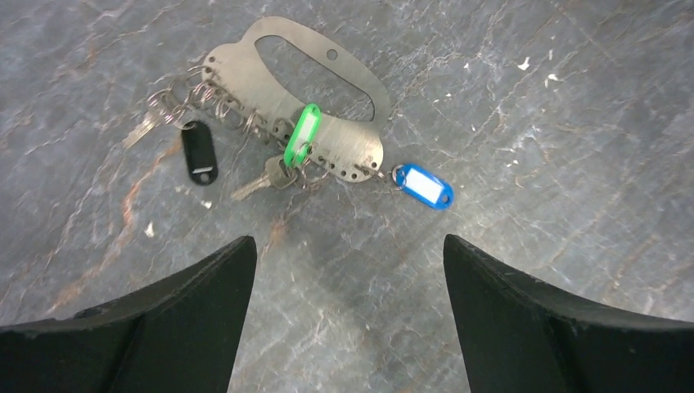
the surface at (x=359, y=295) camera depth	11 inches
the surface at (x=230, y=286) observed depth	5 inches
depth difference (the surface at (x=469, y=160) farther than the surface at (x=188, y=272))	7 inches
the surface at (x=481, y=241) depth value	11 inches
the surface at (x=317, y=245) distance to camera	11 inches
